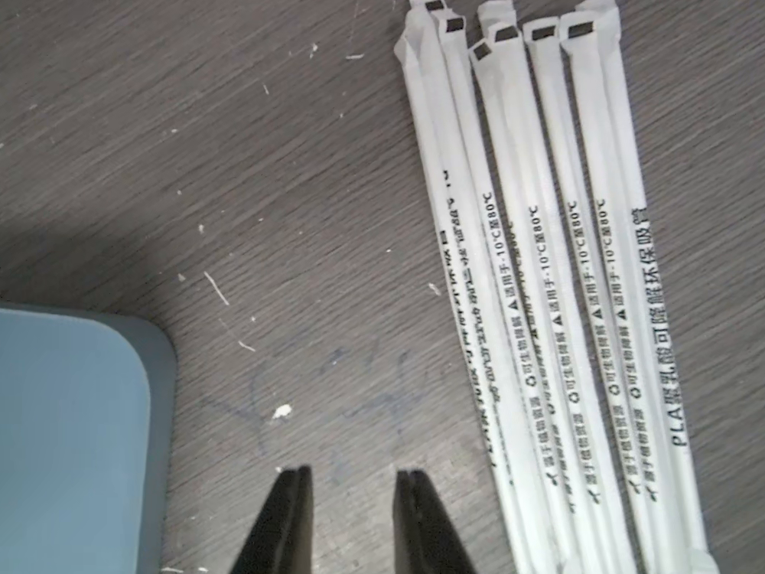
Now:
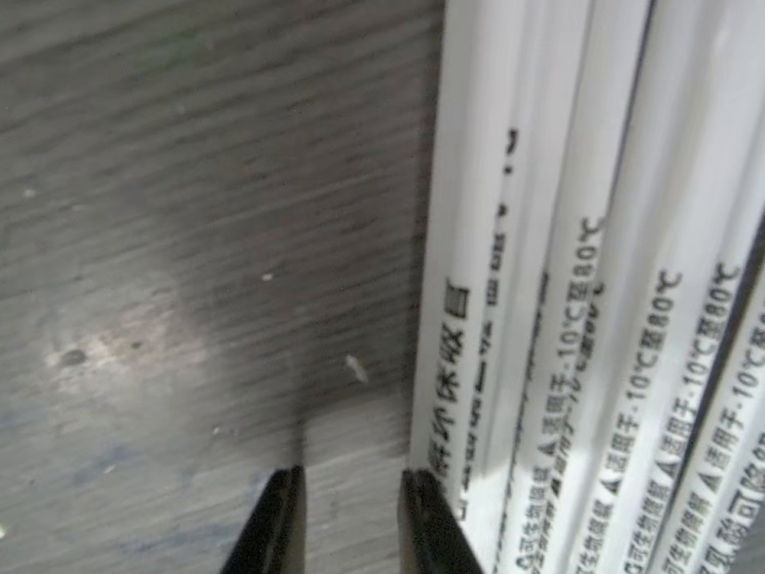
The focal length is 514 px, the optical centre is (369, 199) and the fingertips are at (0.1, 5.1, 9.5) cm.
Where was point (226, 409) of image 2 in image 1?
[381, 321]
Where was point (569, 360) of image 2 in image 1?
[503, 256]
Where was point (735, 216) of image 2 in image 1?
[558, 180]
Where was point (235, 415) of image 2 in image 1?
[385, 324]
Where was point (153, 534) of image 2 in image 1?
[357, 403]
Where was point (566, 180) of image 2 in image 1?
[473, 182]
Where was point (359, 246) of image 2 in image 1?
[421, 230]
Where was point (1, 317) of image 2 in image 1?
[291, 288]
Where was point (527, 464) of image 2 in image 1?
[507, 315]
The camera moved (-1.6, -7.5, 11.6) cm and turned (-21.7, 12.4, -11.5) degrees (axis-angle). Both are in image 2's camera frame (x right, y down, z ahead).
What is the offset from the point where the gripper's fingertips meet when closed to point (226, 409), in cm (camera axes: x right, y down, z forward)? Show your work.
In image 1: (381, 321)
Lens distortion: small
With the camera's turn undone = (381, 321) rotated by (21.7, -12.4, 11.5) degrees = (264, 113)
Shift in y = 113 − 409 = -296 px
Pixels from centre = 113 − 199 = -86 px
Depth = (focal length × move down − pixels from centre × move ahead) ÷ shift = (514 × (-7.5) − (-86) × 11.6) ÷ (-296) = (-3855 − (-997.6)) ÷ (-296) = -2857.4 ÷ (-296) = 9.7 cm
Right of the camera ≈ -2.7 cm
Down from the camera ≈ 3.7 cm
Offset = (right, down, depth) − fingertips = (-2.7, 3.7, 9.7) − (0.1, 5.1, 9.5) = (-2.8, -1.4, 0.2) cm
If I closed now, would that point be between the fingertips? maybe
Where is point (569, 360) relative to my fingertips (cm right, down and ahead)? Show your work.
In image 1: (503, 256)
Lens distortion: small
With the camera's turn undone = (503, 256) rotated by (21.7, -12.4, 11.5) degrees = (396, 74)
Shift in y = 74 − 360 = -286 px
Pixels from centre = 74 − 199 = -125 px
Depth = (focal length × move down − pixels from centre × move ahead) ÷ shift = (514 × (-7.5) − (-125) × 11.6) ÷ (-286) = (-3855 − (-1450)) ÷ (-286) = -2405 ÷ (-286) = 8.4 cm
Right of the camera = (x − centre x) × depth ÷ focal length = (569 − 369) × 8.4 ÷ 514 = 3.3 cm
Down from the camera = (y − centre y) × depth ÷ focal length = (360 − 199) × 8.4 ÷ 514 = 2.6 cm
Offset = (right, down, depth) − fingertips = (3.3, 2.6, 8.4) − (0.1, 5.1, 9.5) = (3.2, -2.5, -1.1) cm
If I closed now, would that point be between the fingertips? no
